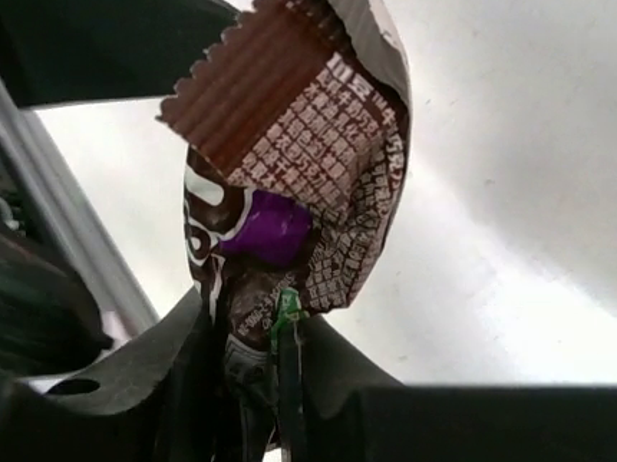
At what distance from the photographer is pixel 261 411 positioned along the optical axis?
0.114 meters

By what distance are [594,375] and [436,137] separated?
0.390ft

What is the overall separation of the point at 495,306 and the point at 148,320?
9.54 inches

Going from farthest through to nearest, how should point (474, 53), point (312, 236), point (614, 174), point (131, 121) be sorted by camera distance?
point (131, 121)
point (474, 53)
point (614, 174)
point (312, 236)

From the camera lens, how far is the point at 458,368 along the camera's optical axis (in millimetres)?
262

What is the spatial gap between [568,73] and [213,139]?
0.187 metres

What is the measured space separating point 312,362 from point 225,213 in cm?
3.7

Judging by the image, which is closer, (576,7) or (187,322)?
(187,322)

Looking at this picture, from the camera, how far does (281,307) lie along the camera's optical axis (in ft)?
0.379

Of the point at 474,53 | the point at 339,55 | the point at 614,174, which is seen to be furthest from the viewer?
the point at 474,53

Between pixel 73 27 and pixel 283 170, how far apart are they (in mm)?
73

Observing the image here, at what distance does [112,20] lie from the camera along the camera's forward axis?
128 millimetres

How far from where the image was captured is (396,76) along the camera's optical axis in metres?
0.100

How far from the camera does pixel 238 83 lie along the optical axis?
0.302 feet

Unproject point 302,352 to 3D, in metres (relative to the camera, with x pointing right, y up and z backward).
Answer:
(-0.001, -0.020, -0.091)

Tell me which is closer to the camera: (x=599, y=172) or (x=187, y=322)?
(x=187, y=322)

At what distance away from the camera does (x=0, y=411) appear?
1.26 inches

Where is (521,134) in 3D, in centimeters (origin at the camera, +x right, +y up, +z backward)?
(8.9, 4.1, -24.0)

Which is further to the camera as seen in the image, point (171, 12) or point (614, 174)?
point (614, 174)

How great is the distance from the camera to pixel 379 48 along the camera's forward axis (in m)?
0.097

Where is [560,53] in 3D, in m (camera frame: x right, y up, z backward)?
(0.101, 0.071, -0.230)

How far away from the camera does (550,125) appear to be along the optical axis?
0.766ft

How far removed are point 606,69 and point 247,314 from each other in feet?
0.601
